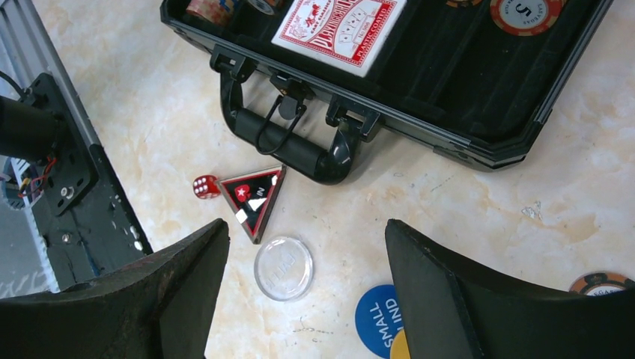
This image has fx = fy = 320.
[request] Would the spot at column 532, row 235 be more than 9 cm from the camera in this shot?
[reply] Yes.
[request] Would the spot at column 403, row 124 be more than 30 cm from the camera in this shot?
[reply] No.
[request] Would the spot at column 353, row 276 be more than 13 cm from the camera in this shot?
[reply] Yes.
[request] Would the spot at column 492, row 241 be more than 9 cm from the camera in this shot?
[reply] Yes.
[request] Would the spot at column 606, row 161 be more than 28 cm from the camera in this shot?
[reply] No.
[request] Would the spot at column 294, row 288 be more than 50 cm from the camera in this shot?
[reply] No.
